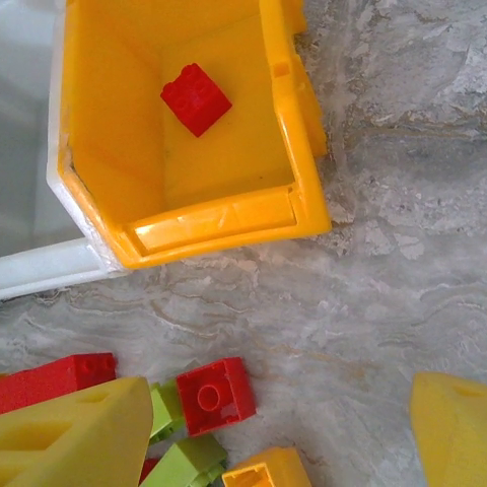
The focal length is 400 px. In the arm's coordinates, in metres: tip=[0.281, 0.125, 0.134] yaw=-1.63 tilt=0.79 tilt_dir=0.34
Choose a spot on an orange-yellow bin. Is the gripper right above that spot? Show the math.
Orange-yellow bin: at (216, 218)
Where the gripper would land: (365, 371)
Error right in the picture ~ -0.062 m
Error up in the picture ~ 0.075 m
Picture right, in the arm's axes = (cos(yaw), sin(yaw)) = (cos(-1.63), sin(-1.63)) = (-0.059, -0.998)
Picture up, in the arm's axes = (-sin(yaw), cos(yaw)) = (0.998, -0.059)
Move = error right * picture right + error up * picture up = -0.062 * (-0.059, -0.998) + 0.075 * (0.998, -0.059) = (0.079, 0.057) m
Goal = tip + move = (0.281, 0.125) + (0.079, 0.057) = (0.360, 0.182) m
Distance to move = sqrt(0.079**2 + 0.057**2) = 0.097 m
Lined up (within 0.02 m)? 0.097 >= 0.02, so no
